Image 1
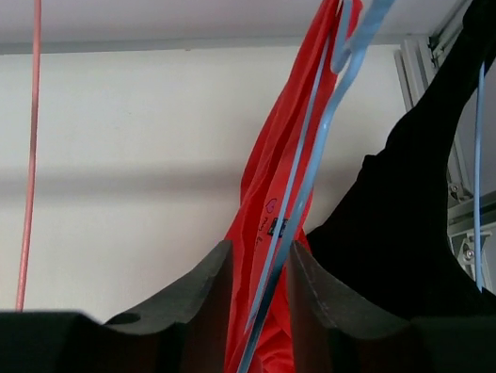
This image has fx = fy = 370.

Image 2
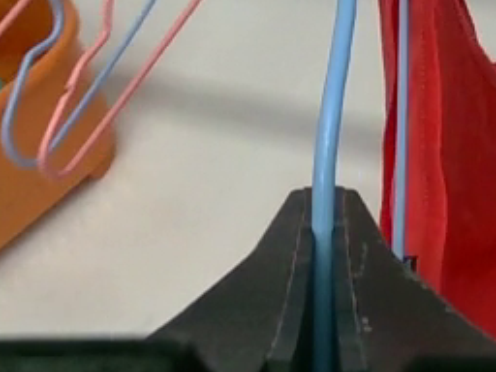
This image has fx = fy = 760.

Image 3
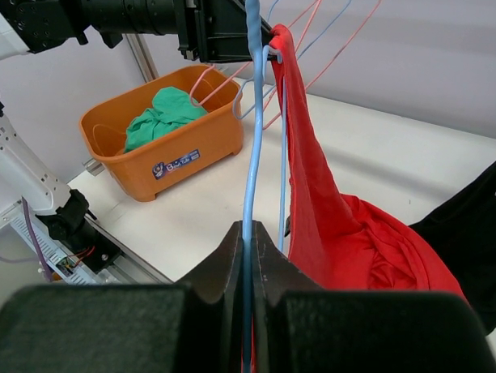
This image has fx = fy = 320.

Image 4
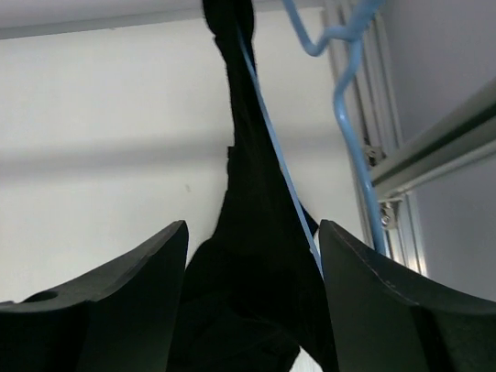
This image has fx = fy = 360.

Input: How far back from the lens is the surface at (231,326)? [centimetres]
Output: 47.0
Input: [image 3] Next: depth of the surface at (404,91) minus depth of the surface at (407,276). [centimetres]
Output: 34.1
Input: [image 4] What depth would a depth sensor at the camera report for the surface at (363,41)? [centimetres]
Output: 57.8
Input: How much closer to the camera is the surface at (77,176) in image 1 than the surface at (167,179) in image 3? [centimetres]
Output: 20.8
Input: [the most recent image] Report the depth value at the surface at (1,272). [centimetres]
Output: 53.2
